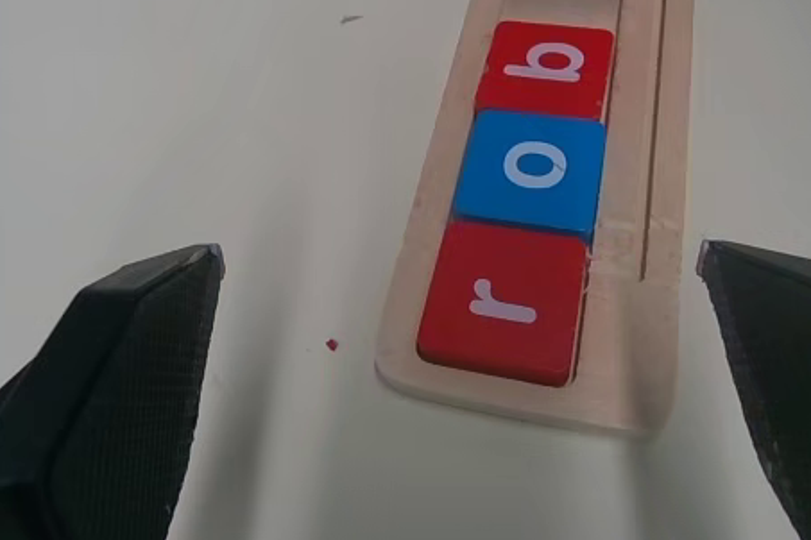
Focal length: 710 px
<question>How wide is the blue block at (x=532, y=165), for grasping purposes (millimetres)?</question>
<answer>~29 millimetres</answer>
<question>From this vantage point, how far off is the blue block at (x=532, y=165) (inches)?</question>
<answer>~5.9 inches</answer>
